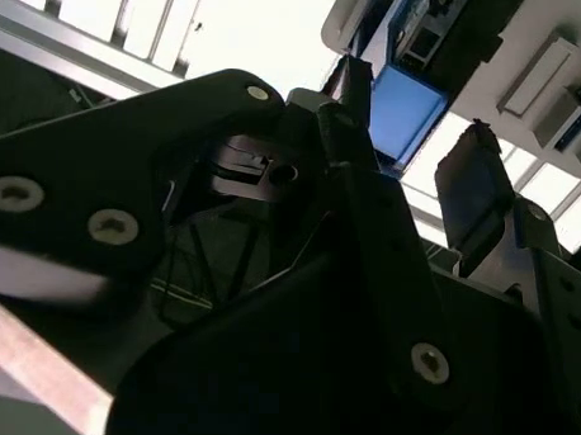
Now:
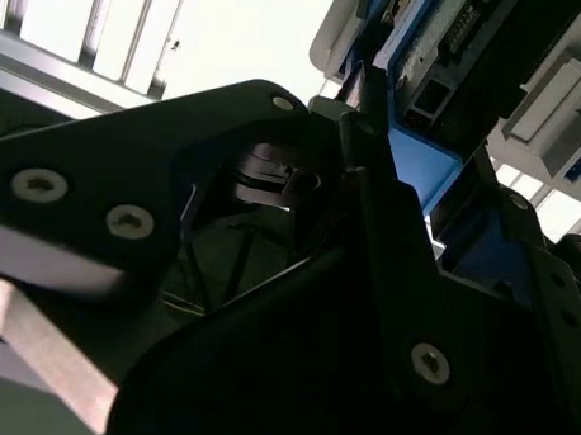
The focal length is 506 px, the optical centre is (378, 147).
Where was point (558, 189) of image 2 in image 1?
[549, 162]
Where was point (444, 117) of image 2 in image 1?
[435, 60]
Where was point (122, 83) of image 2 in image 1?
[149, 61]
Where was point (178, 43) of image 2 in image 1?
[200, 25]
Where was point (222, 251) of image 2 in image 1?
[228, 245]
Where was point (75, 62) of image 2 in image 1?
[107, 42]
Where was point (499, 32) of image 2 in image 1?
out of view
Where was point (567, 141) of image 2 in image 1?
[556, 115]
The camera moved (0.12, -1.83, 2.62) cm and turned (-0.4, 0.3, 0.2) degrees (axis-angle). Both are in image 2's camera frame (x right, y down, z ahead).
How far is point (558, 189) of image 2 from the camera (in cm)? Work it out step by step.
In image 1: (549, 162)
Lens distortion: small
Without the rotation = (549, 162) rotated by (0.4, -0.3, -0.2) degrees = (546, 158)
Disparity in y = 158 − 189 = -31 px
Pixels from centre = 158 − 147 = 11 px
Depth = (focal length × move down − pixels from centre × move ahead) ÷ disparity = (506 × (-1.83) − 11 × 2.62) ÷ (-31) = (-925.98 − 28.82) ÷ (-31) = -954.8 ÷ (-31) = 30.8 cm
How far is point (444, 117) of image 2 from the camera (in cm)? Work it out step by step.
In image 1: (435, 60)
Lens distortion: small
Without the rotation = (435, 60) rotated by (0.4, -0.3, -0.2) degrees = (432, 56)
Disparity in y = 56 − 117 = -61 px
Pixels from centre = 56 − 147 = -91 px
Depth = (focal length × move down − pixels from centre × move ahead) ÷ disparity = (506 × (-1.83) − (-91) × 2.62) ÷ (-61) = (-925.98 − (-238.42)) ÷ (-61) = -687.56 ÷ (-61) = 11.3 cm
